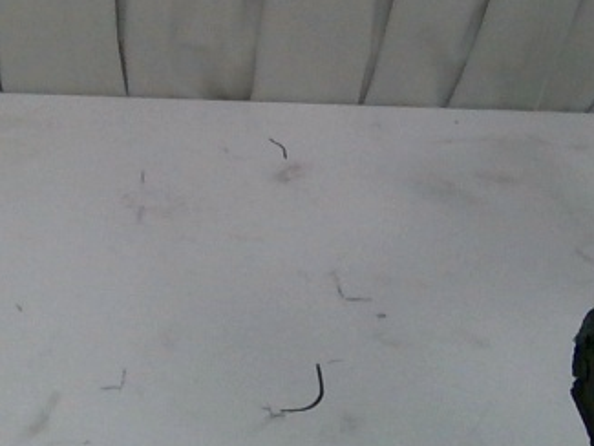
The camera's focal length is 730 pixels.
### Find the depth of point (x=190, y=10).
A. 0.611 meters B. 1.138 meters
A. 0.611 meters

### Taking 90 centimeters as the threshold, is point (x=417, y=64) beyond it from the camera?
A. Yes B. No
B. No

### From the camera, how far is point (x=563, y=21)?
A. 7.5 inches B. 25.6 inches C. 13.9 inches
B. 25.6 inches

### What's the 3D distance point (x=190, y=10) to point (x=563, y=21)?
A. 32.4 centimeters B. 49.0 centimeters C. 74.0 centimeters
A. 32.4 centimeters

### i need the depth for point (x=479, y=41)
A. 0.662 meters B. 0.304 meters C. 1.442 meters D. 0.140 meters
A. 0.662 meters

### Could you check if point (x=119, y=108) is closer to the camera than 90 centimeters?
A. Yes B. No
A. Yes

